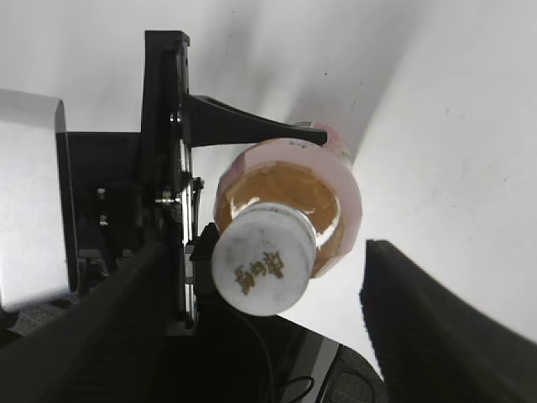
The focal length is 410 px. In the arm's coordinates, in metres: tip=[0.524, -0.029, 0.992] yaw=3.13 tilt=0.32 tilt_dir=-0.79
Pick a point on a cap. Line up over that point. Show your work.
Cap: at (263, 259)
Spot straight below the gripper: (266, 272)
Offset right in the picture ~ 0.001 m
Offset up in the picture ~ 0.007 m
Picture right, in the arm's axes = (cos(yaw), sin(yaw)) = (cos(3.13), sin(3.13)) = (-1.000, 0.012)
Picture up, in the arm's axes = (-sin(yaw), cos(yaw)) = (-0.012, -1.000)
Move = offset right * picture right + offset up * picture up = 0.001 * (-1.000, 0.012) + 0.007 * (-0.012, -1.000) = (-0.001, -0.007) m
Target = tip + move = (0.524, -0.029) + (-0.001, -0.007) = (0.523, -0.036) m
Distance to move = sqrt((-0.001)**2 + (-0.007)**2) = 0.007 m
Lined up before the move (within 0.02 m)? 0.007 < 0.02, so yes
